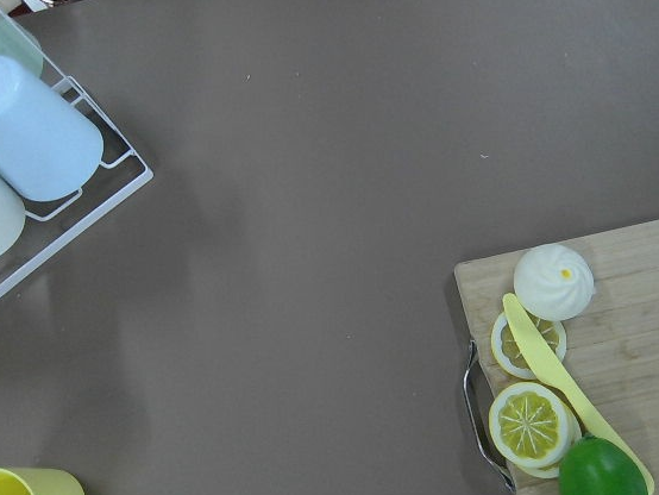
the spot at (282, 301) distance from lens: 46.9 centimeters
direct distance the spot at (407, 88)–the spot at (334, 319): 22.6 centimeters
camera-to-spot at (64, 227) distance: 50.0 centimeters
